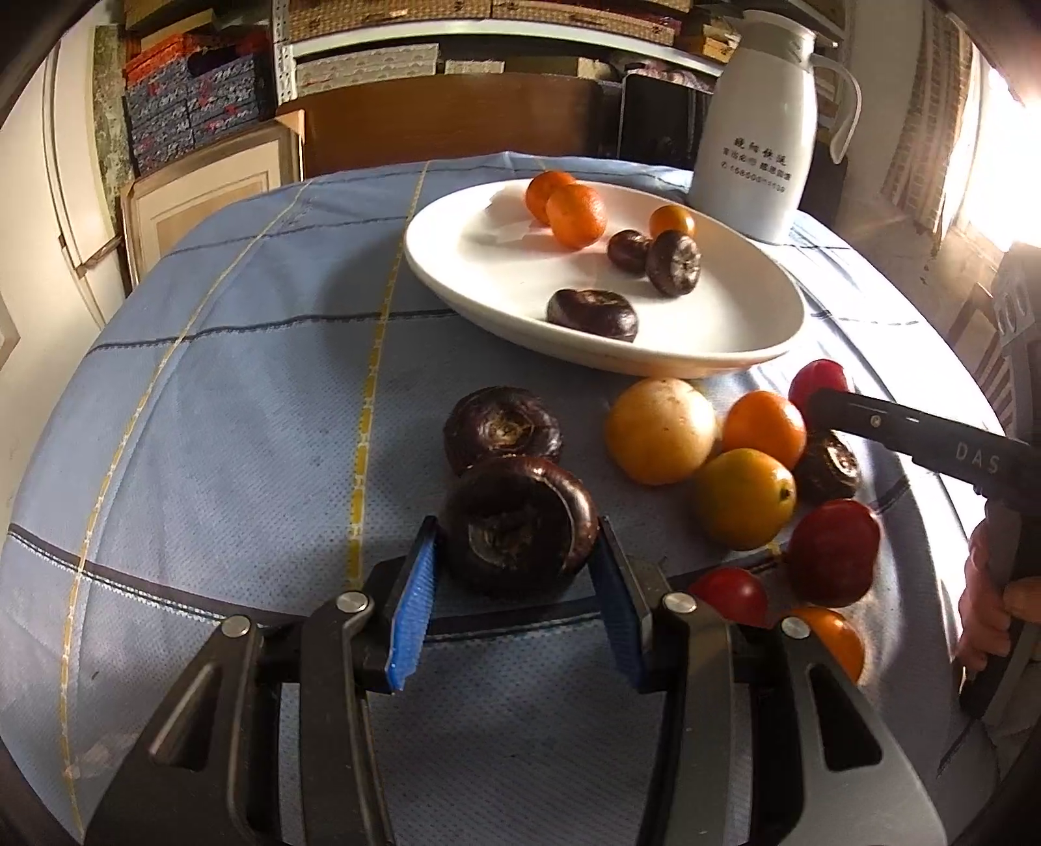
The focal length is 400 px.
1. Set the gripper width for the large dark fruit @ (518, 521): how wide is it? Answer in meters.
Approximately 0.042 m.
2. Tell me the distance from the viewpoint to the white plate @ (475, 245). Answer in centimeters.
Approximately 25.7 cm.
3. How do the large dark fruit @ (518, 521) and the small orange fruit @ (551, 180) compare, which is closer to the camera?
The large dark fruit.
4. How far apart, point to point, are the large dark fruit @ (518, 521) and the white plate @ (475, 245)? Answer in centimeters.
Approximately 21.6 cm.
